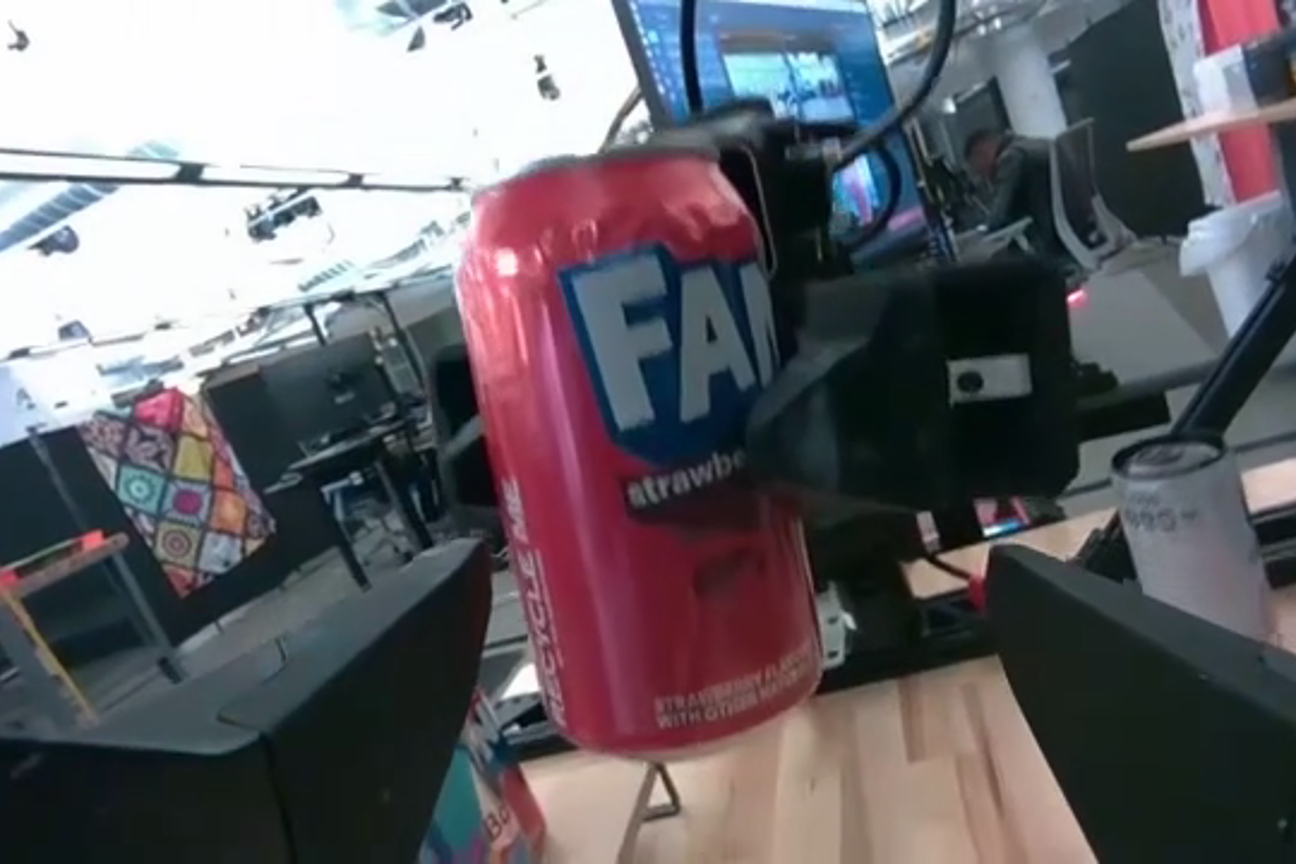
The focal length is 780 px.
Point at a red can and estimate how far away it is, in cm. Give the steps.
Location: (610, 286)
Edge pixels: (586, 159), (703, 745)
Span in pixels = sqrt((703 - 586)^2 + (745 - 159)^2) = 598 px
Real span: about 11.5 cm
Distance from the camera = focal length * real span / span in pixels = 780 * 11.5 / 598 = 15.0 cm
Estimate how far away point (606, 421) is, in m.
0.142
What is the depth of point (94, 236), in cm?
455.3
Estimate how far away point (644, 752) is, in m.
0.154
